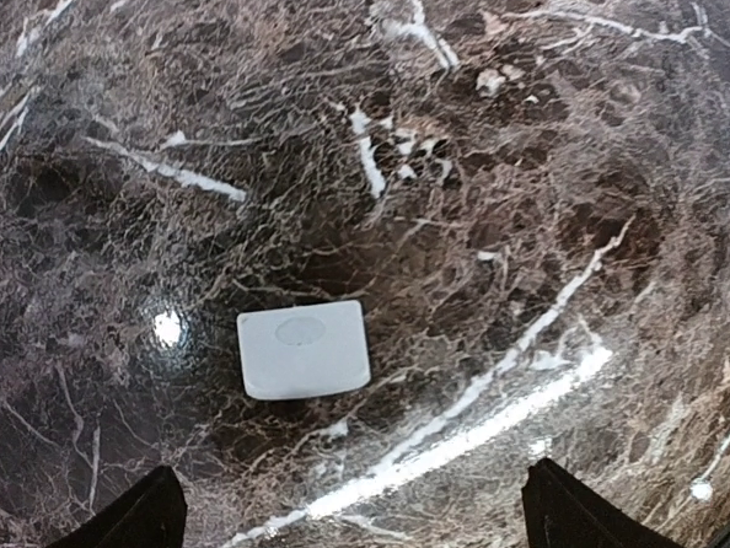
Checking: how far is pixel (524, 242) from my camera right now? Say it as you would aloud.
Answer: Seven inches.
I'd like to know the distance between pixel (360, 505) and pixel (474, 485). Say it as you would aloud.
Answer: Two inches.
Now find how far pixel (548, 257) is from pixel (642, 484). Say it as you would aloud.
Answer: Six inches.
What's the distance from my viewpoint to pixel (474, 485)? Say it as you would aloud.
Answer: Seven inches.
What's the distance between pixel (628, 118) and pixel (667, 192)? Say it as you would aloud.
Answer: Two inches.
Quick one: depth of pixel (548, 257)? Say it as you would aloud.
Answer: Seven inches.
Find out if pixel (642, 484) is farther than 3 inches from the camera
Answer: Yes.
